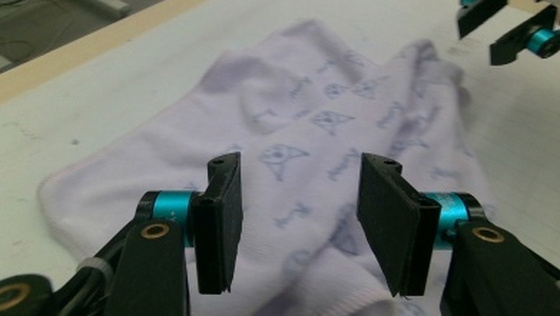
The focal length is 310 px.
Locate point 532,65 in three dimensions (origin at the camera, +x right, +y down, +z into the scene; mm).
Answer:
(301, -111, 380)

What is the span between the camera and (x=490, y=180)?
0.867 ft

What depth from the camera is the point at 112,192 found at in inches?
8.96

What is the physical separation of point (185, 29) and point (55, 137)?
0.201 meters

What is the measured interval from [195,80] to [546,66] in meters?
0.410

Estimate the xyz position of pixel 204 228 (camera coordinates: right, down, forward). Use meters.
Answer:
(-0.019, 0.017, 0.075)

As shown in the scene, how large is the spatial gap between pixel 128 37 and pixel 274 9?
0.194m

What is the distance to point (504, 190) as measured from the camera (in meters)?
0.259

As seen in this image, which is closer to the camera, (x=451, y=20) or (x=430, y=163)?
(x=430, y=163)

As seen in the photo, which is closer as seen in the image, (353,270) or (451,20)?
(353,270)

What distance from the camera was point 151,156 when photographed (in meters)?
0.250

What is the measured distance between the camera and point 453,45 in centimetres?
39.9

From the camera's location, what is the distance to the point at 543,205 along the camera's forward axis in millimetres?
252

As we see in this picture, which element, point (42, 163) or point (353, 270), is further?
point (42, 163)

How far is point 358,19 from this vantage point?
16.83 inches

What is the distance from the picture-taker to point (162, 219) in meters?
0.072

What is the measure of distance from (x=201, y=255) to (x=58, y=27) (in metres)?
1.772

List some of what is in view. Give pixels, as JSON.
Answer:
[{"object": "fabric", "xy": [304, 155]}]
